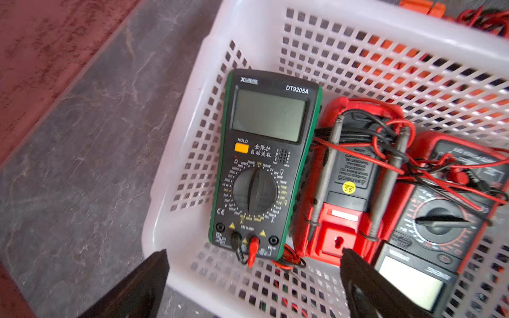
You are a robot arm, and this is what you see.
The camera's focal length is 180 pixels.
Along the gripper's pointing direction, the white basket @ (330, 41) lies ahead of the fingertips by 5.1 inches.
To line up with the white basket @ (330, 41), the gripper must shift right.
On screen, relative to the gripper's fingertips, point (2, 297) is lower.
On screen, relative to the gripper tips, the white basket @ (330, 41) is higher.
